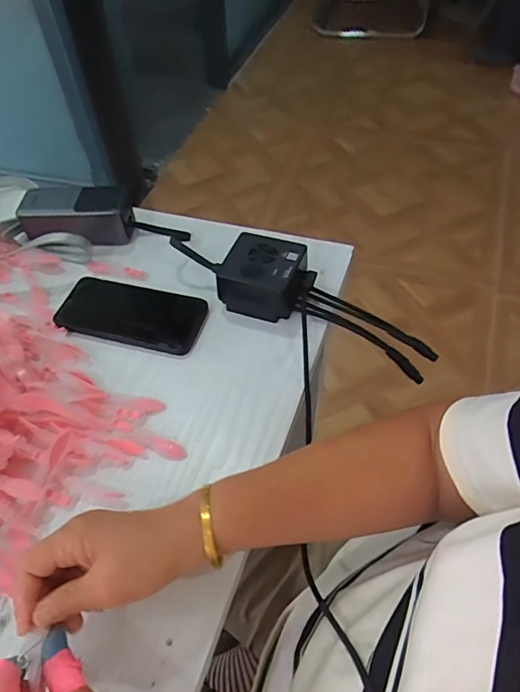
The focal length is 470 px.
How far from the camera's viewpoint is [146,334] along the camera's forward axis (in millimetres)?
501

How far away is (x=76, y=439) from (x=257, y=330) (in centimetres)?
21.0

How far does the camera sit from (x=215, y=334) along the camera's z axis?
0.50 m

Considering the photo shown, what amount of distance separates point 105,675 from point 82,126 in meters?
1.67

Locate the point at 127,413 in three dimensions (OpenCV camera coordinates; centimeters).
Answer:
(-12.5, 6.4, 43.4)

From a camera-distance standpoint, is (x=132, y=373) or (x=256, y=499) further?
(x=132, y=373)

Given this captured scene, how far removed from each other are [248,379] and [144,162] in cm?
187.3

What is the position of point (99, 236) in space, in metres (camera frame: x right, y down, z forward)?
(-0.199, -0.134, 0.592)

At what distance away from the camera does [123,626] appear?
0.32 m

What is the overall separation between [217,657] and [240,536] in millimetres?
342

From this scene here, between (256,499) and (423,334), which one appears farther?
(423,334)

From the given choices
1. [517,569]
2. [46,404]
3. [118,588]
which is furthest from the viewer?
[46,404]

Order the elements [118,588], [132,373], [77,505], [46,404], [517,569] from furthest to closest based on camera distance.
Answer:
[132,373]
[46,404]
[77,505]
[118,588]
[517,569]

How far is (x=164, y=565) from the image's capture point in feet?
0.93

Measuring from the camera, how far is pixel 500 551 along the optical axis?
0.24 metres

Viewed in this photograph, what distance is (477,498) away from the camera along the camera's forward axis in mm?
303

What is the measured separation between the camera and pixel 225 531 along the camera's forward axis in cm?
29.8

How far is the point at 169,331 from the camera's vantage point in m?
0.50

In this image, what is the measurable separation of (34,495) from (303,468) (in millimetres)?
223

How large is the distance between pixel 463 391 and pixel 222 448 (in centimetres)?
139.8

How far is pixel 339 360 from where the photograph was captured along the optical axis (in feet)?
4.64

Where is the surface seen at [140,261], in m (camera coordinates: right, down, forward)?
(-0.147, -0.101, 0.581)

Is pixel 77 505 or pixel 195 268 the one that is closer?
pixel 77 505
